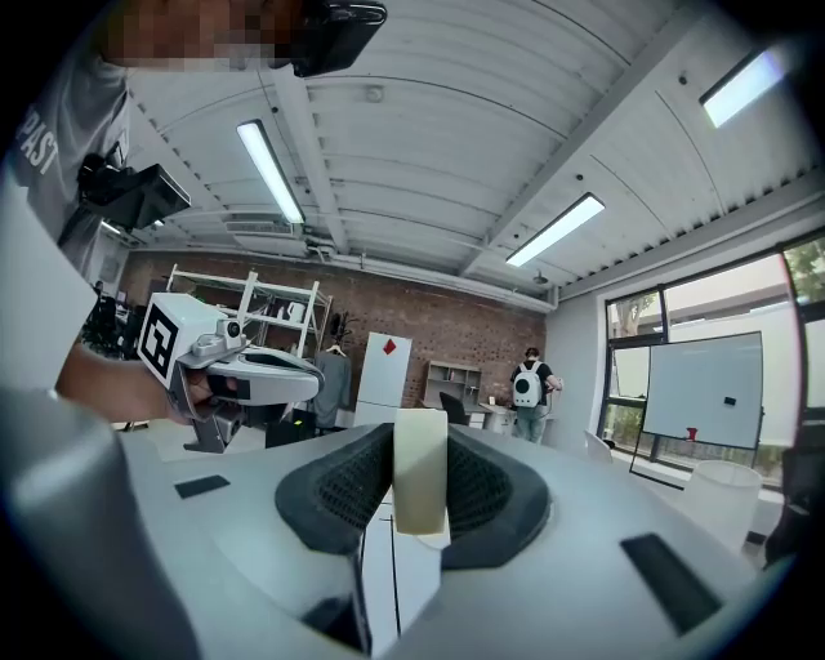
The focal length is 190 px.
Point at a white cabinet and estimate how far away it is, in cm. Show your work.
Pixel: (386, 374)
Edges: (361, 378), (404, 385)
Apparent size = sqrt((404 - 361)^2 + (385 - 378)^2) = 44 px
True size ≈ 53.1 cm
Distance from the camera = focal length * true size / apparent size = 190 * 53.1 / 44 = 229.3 cm
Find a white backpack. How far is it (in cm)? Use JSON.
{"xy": [526, 383], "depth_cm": 215.2}
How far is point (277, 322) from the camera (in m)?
2.179
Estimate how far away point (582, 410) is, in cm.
226.2
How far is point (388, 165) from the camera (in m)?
1.437
